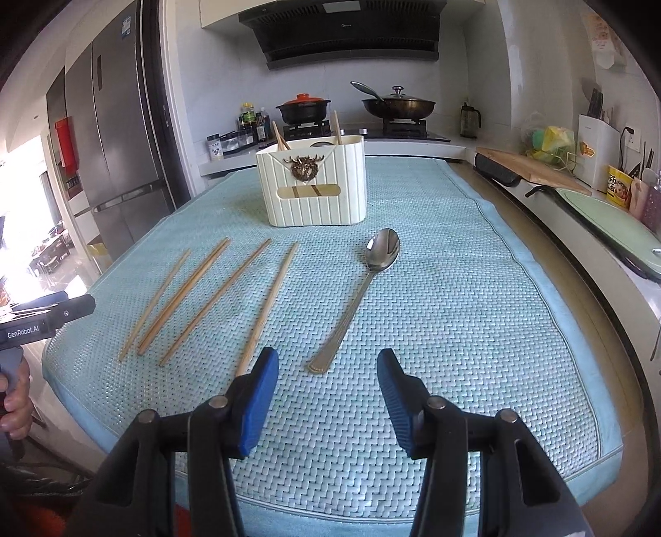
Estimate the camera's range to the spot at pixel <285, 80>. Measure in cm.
105.1
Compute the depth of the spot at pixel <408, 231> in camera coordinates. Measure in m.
0.352
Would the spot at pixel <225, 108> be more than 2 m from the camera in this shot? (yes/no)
No.
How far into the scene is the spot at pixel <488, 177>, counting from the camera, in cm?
54.9
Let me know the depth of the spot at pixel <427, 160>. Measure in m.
0.703
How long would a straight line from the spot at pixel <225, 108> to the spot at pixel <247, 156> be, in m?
0.477
